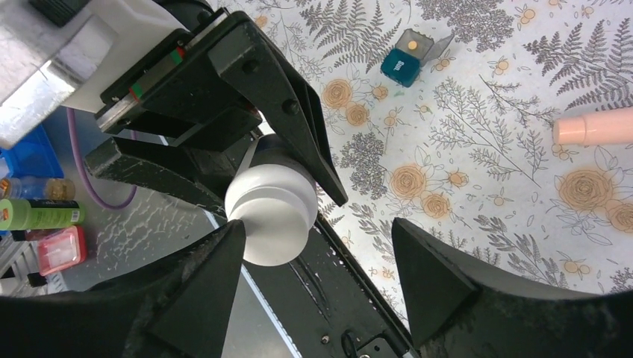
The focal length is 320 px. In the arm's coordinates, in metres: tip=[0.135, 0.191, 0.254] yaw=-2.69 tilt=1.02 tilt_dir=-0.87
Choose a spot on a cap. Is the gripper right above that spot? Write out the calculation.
Cap: at (570, 127)
Spot straight below the gripper: (401, 217)
Gap right in the image ≈ 0.164 m
Gap up in the image ≈ 0.084 m
Image right, in the arm's axes = (cos(yaw), sin(yaw)) = (cos(-2.69), sin(-2.69)) = (-0.900, -0.436)
Image up, in the arm's axes = (-sin(yaw), cos(yaw)) = (0.436, -0.900)
Move = gap right × image right + gap up × image up = 0.164 × (-0.900, -0.436) + 0.084 × (0.436, -0.900) = (-0.111, -0.147) m
Target = tip + move = (0.135, 0.191) + (-0.111, -0.147) = (0.024, 0.044) m
Length of the move = √((-0.111)² + (-0.147)²) = 0.184 m
Lined up (within 0.02 m)? 0.184 ≥ 0.02, so no
